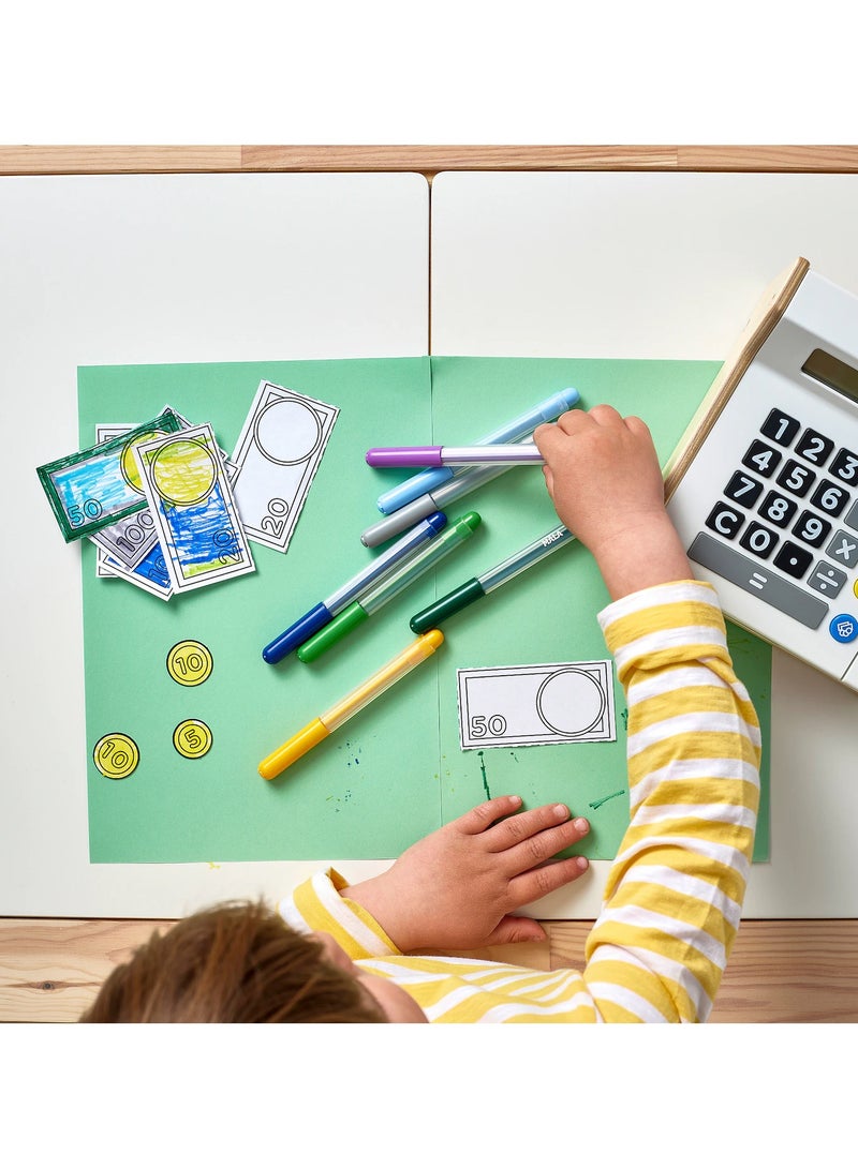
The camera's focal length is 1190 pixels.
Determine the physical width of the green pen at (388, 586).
12 mm.
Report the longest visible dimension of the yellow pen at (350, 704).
137 mm.
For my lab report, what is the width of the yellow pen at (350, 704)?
11 mm.
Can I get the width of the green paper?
386 mm.
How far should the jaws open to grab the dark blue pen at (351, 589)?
11 mm.
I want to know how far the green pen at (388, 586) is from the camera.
722 mm.
